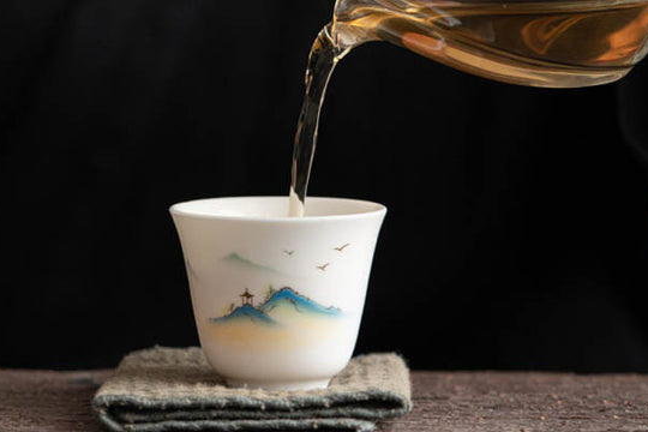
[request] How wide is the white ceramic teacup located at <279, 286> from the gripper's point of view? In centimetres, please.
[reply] Around 5.7 centimetres.
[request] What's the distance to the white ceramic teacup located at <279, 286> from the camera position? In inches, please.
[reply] Around 22.6 inches.
